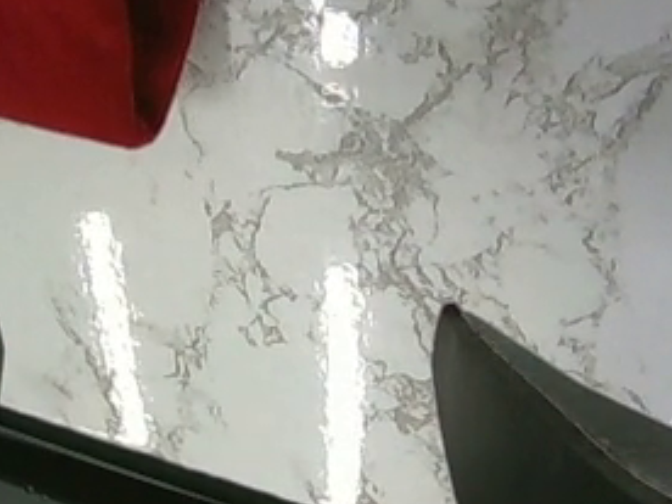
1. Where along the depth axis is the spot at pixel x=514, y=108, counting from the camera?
Maybe 18.0 centimeters.
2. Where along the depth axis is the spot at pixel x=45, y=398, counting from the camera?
Maybe 28.9 centimeters.
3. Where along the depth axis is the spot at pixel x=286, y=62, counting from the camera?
Maybe 19.1 centimeters.
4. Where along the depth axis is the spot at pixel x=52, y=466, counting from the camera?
Maybe 30.8 centimeters.
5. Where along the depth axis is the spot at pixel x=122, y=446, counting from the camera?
Maybe 28.8 centimeters.
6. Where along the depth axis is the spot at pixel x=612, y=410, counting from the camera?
Maybe 10.7 centimeters.
